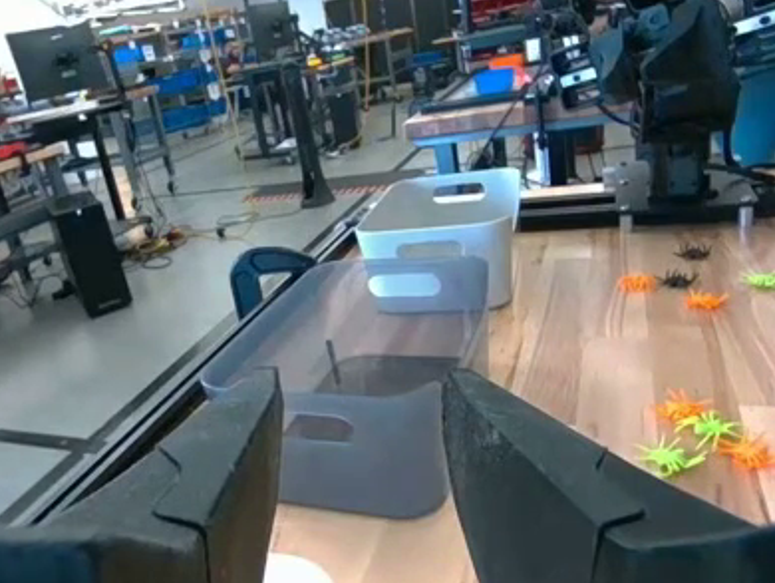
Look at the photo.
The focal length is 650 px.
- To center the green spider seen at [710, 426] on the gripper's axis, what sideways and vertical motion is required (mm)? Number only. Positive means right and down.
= [+218, +143]
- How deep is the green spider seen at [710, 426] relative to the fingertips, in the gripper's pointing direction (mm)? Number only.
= 221
